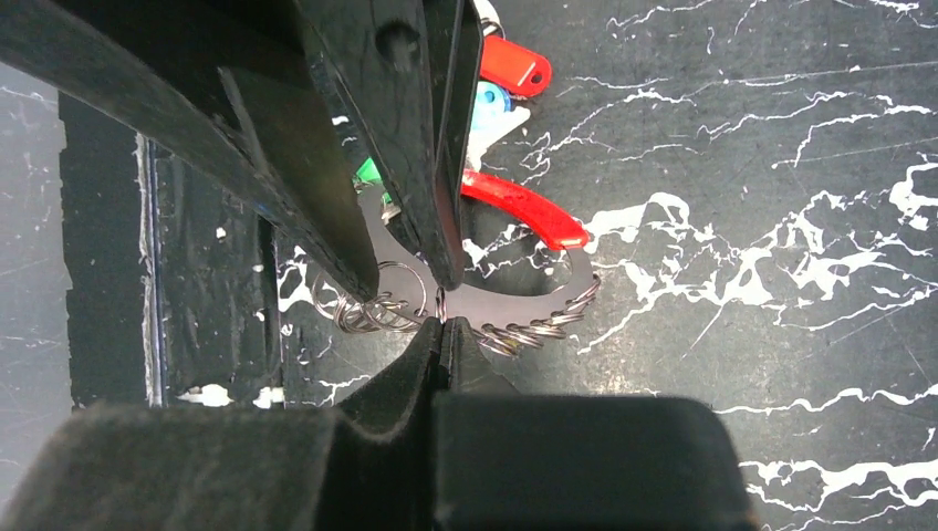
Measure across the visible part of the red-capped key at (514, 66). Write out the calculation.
Actual size ≈ 2.2 cm
Edges: (504, 88), (523, 48)
Apparent size = √((523 − 504)² + (88 − 48)²) = 44 px
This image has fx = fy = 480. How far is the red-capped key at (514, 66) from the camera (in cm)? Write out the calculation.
Depth = focal length × actual size / apparent size = 480 × 2.2 / 44 = 24.0 cm
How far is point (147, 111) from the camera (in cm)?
9.0
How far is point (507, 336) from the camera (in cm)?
16.4
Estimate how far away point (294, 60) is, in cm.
12.6
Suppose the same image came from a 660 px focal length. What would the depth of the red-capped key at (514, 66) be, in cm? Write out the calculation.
Depth = focal length × actual size / apparent size = 660 × 2.2 / 44 = 33.0 cm
